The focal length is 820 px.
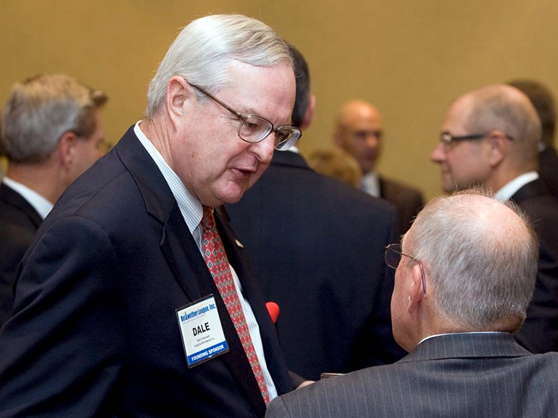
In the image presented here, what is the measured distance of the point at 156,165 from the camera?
5.47ft

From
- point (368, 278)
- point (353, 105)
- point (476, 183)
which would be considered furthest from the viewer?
point (353, 105)

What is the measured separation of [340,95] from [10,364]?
485 cm

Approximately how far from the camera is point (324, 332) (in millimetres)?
2484

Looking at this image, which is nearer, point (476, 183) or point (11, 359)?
point (11, 359)

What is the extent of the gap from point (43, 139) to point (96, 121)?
22cm

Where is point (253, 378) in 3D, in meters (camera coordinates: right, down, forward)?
(-0.05, 0.35, 1.70)

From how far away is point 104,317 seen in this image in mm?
1475

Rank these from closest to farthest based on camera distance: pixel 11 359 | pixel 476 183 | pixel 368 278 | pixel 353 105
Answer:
pixel 11 359
pixel 368 278
pixel 476 183
pixel 353 105

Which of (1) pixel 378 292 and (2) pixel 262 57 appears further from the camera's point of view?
(1) pixel 378 292

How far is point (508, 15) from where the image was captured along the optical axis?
5.95m

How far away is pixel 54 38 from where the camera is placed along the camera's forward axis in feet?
18.9

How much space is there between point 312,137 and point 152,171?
454 centimetres

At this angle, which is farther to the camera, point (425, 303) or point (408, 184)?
point (408, 184)

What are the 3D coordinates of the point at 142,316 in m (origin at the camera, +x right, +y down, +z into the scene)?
(-0.25, 0.20, 1.52)

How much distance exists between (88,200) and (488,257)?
0.75m

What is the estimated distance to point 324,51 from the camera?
19.9 ft

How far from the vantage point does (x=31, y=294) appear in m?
1.47

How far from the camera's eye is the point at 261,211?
253 cm

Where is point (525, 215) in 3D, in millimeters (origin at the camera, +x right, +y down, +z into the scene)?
(524, 14, 1737)

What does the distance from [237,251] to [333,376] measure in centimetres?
49

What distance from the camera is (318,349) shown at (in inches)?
97.4

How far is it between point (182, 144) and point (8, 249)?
1.19 meters
